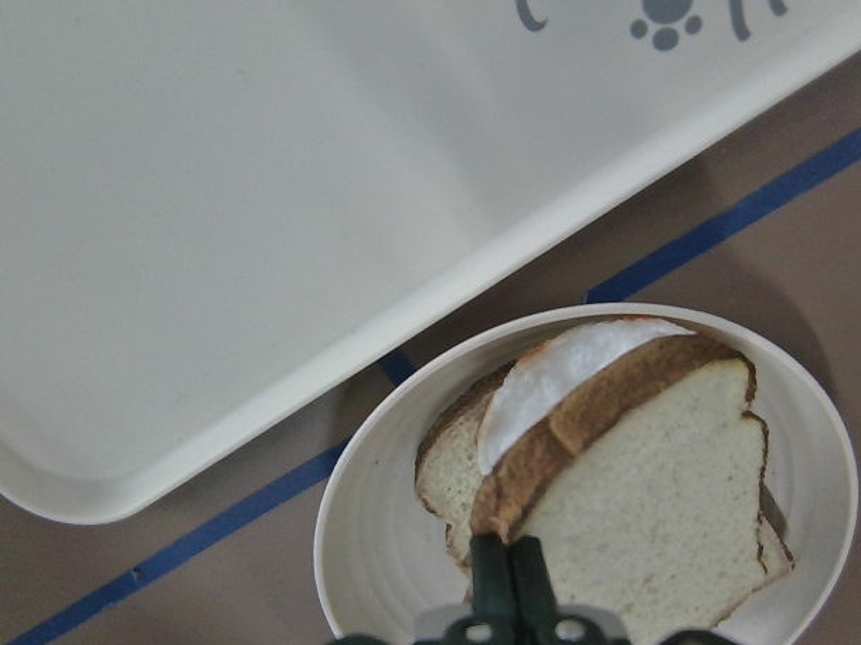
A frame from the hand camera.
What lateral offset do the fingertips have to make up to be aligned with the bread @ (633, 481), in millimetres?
Looks like 36 mm to the right.
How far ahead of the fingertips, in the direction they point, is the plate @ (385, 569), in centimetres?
9.6 cm from the fingertips.
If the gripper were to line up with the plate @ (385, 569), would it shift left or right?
Should be left.
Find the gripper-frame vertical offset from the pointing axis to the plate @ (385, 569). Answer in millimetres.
Go 41 mm down.
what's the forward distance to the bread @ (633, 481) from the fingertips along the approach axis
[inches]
Approx. 0.7 in.
